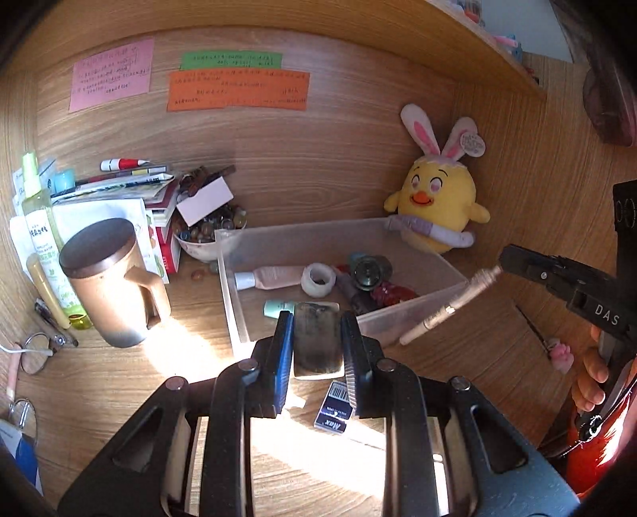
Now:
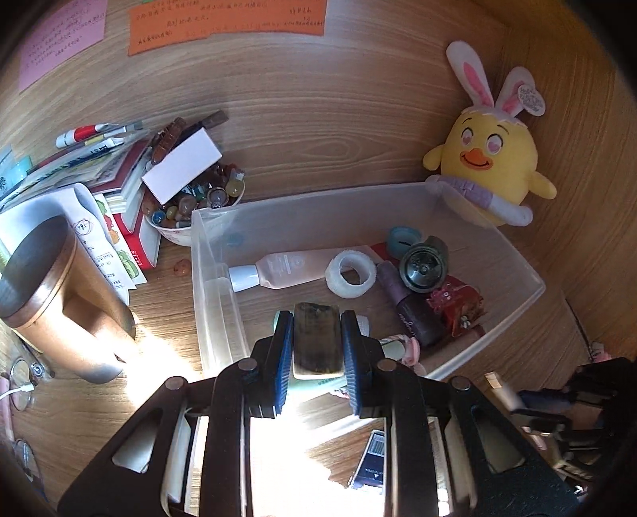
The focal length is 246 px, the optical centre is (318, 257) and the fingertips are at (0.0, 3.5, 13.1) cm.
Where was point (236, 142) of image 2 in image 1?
[240, 189]
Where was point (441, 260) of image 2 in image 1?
[380, 267]
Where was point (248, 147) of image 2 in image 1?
[249, 193]
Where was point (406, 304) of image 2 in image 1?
[357, 298]
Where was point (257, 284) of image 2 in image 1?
[253, 286]
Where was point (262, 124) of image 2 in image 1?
[259, 176]
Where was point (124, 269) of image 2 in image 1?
[157, 268]
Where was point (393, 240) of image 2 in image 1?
[353, 261]
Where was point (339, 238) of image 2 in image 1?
[314, 258]
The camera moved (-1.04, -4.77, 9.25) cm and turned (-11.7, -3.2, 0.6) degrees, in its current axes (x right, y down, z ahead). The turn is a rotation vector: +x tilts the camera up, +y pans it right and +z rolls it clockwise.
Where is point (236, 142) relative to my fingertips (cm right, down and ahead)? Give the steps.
In image 1: (240, 189)
Lens distortion: too large to triangulate
Depth: about 24.9 cm
Right of the camera: about -9.5 cm
Down from the camera: about -13.2 cm
Offset = (right, down, depth) - fingertips = (-9.5, -13.2, 24.9) - (0.0, 3.5, 13.1) = (-9.5, -16.7, 11.8) cm
Would closing now pinch that exact spot? no
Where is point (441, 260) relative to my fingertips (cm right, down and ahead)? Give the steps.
In image 1: (380, 267)
Lens distortion: too large to triangulate
Depth: about 17.3 cm
Right of the camera: about 9.5 cm
Down from the camera: about 0.2 cm
Offset = (right, down, depth) - fingertips = (9.5, 0.2, 17.3) - (0.0, 3.5, 13.1) = (9.5, -3.3, 4.2) cm
Would closing now pinch that exact spot? no
